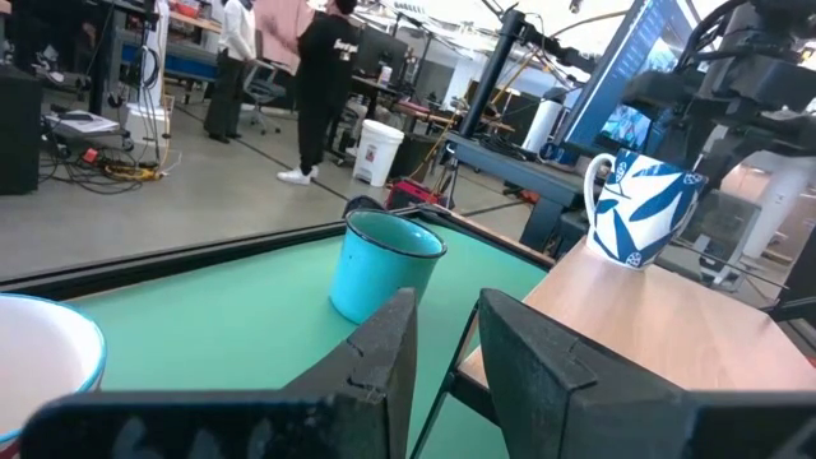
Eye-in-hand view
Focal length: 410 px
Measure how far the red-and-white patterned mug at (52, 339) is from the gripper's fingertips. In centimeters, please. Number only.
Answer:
20.2
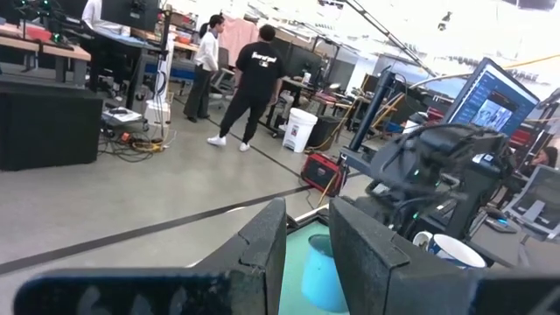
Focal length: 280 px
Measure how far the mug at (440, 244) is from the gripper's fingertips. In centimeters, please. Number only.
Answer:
44.3
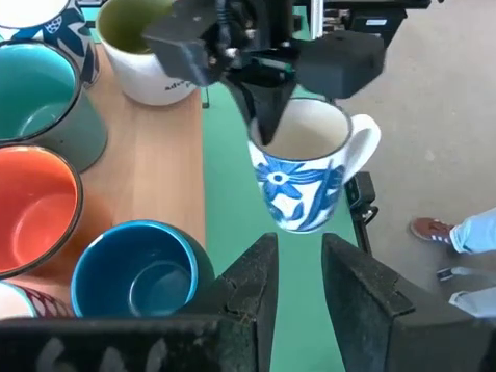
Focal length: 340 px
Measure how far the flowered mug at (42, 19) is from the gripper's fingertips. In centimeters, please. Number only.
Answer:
35.2
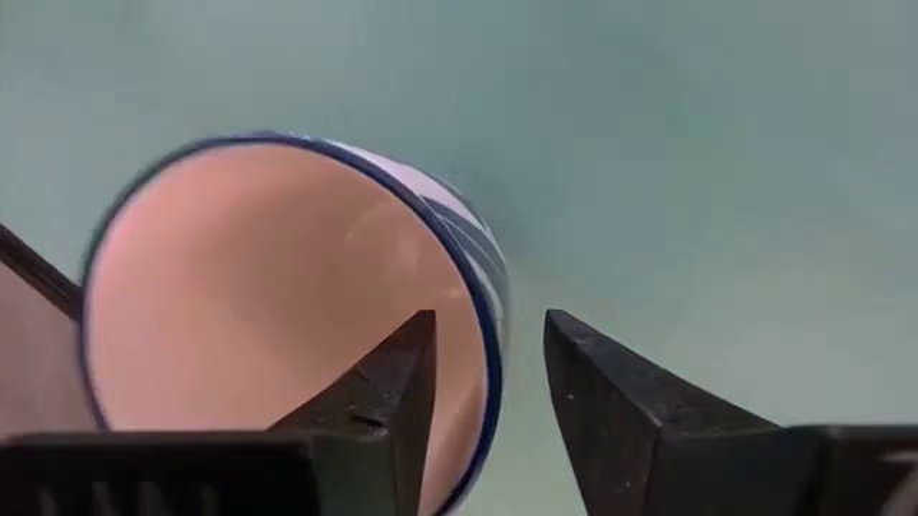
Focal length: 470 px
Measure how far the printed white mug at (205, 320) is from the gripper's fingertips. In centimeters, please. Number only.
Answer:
6.5
